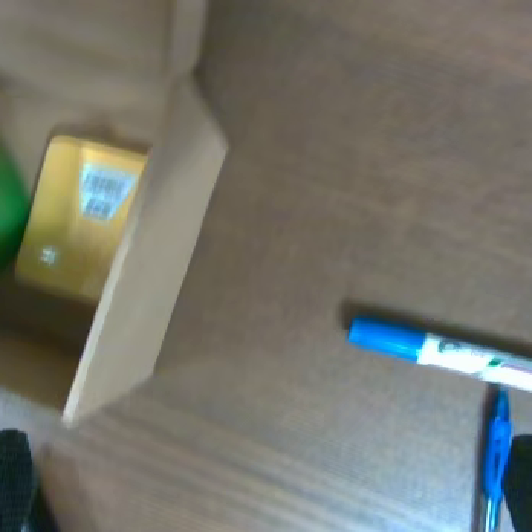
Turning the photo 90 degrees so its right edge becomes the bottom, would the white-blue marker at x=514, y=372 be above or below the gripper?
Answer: below
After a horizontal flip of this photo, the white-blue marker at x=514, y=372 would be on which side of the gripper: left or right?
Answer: left
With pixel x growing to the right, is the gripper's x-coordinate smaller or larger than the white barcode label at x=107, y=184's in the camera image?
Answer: larger
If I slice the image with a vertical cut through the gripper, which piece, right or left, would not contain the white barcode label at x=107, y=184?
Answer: right
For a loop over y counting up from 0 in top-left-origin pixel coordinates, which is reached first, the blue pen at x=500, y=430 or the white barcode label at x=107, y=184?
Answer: the white barcode label
